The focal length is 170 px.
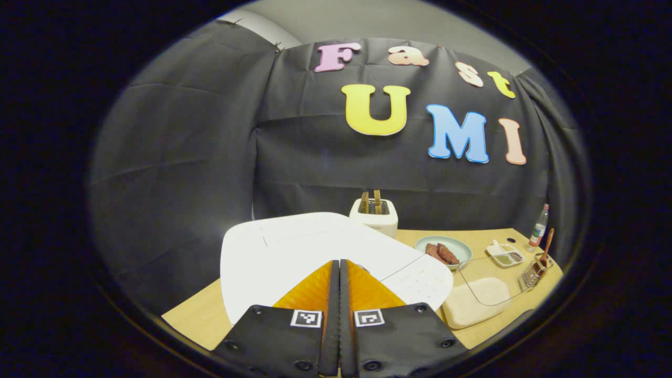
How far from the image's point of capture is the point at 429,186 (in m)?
0.707

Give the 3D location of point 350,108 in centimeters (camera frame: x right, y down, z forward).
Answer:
(7.4, -47.0, 75.2)

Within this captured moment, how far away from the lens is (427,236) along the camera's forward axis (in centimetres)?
58.8

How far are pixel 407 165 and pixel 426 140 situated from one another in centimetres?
16.7

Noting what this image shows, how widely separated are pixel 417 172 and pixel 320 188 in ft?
1.587

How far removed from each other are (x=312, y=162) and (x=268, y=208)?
422 mm

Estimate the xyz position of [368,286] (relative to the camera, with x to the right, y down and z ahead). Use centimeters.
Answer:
(2.3, 7.7, 9.9)

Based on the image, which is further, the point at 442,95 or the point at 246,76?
the point at 246,76

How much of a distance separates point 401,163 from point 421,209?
26.7 cm

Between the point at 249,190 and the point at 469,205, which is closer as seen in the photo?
the point at 469,205

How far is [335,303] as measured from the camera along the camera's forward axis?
0.260ft

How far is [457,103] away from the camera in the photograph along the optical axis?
57.8 centimetres

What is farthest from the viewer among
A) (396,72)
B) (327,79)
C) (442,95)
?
(327,79)

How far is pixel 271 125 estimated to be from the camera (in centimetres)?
89.9

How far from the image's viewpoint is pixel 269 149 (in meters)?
0.912

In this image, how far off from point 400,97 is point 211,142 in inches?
38.57

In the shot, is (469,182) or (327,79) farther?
(327,79)

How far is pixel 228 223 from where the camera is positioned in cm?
77.7

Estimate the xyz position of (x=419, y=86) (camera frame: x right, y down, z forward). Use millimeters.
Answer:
(433, -617, 634)

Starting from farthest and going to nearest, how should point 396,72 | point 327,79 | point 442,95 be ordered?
point 327,79 → point 396,72 → point 442,95

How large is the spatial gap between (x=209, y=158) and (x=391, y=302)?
90.1 cm

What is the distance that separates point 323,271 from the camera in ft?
0.418

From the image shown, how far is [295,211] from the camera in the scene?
0.907m
